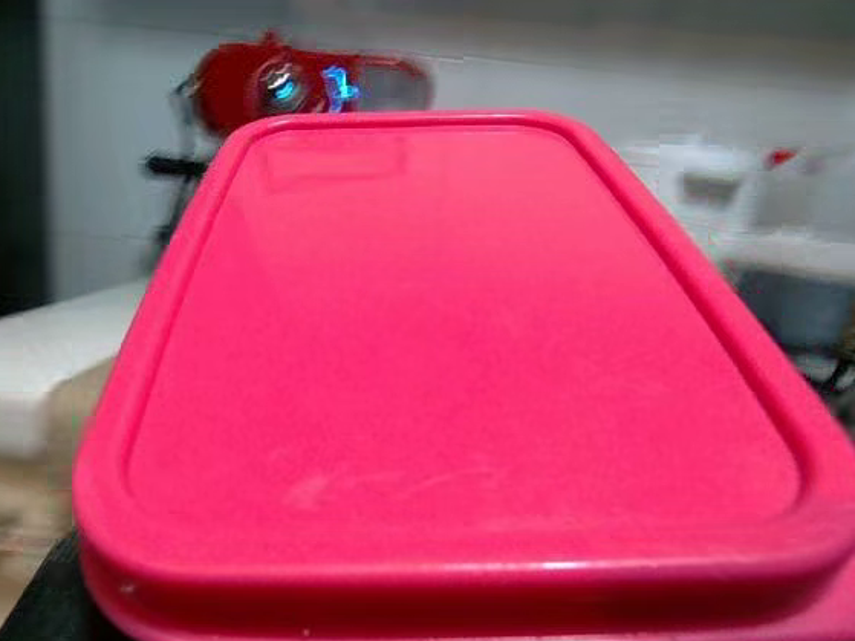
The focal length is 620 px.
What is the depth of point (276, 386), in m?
0.06
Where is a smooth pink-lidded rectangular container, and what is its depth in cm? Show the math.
Position in the image: (459, 383)
Endpoints: (106, 387), (809, 387)
Apparent span = 809 - 106 = 703 px
Actual span ≈ 6.8 cm
Depth = focal length * actual span / apparent span = 620 * 6.8 / 703 = 6.0 cm
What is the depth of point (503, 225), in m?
0.08
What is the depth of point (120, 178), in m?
0.89
